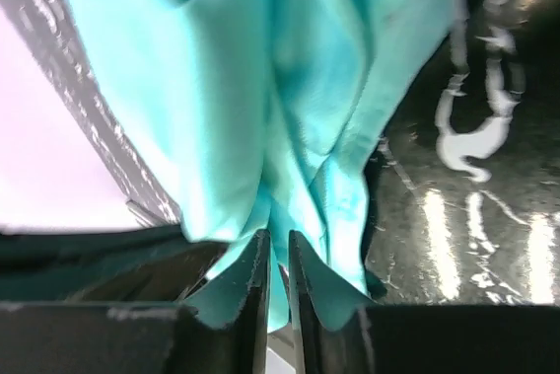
The lateral move that lines the hand up with the teal cloth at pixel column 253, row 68 is 0.8 centimetres to the left.
The forward offset of the teal cloth from the gripper's fingertips along the tool axis is 3.5 centimetres.
